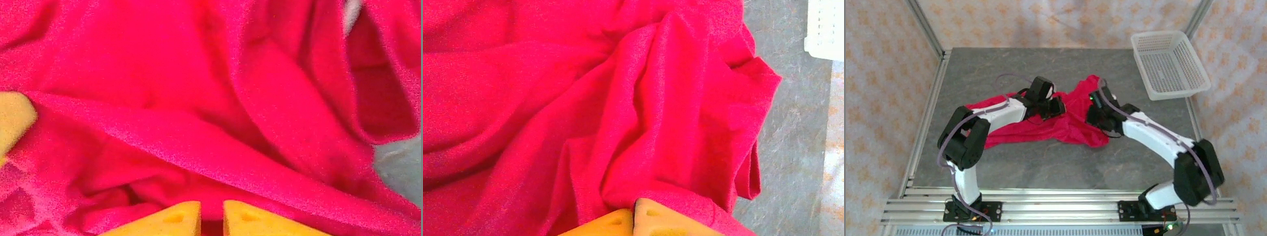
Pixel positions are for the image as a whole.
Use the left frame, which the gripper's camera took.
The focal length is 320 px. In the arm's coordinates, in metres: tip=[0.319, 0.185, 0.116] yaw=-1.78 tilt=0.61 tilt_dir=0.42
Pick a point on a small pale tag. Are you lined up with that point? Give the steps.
Small pale tag: at (352, 9)
Where the gripper would land if lowered vertically: (255, 179)
Gap right in the image ≈ 0.042 m
Gap up in the image ≈ 0.078 m
Image right, in the arm's axes = (cos(yaw), sin(yaw)) = (cos(-1.78), sin(-1.78)) = (-0.208, -0.978)
Image up, in the arm's axes = (-sin(yaw), cos(yaw)) = (0.978, -0.208)
Move = gap right * image right + gap up * image up = 0.042 * (-0.208, -0.978) + 0.078 * (0.978, -0.208) = (0.068, -0.057) m
Goal = tip + move = (0.319, 0.185) + (0.068, -0.057) = (0.387, 0.128) m
Distance to move = sqrt(0.068^2 + (-0.057)^2) = 0.089 m
Lined up (within 0.02 m)? 0.089 >= 0.02, so no
